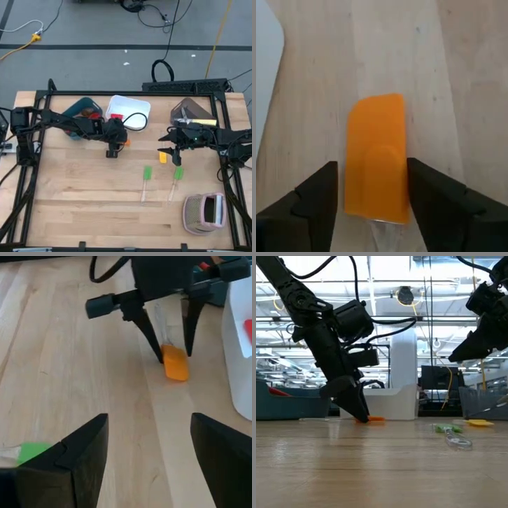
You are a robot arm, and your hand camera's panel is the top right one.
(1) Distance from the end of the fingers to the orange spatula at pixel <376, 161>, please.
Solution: 12 mm
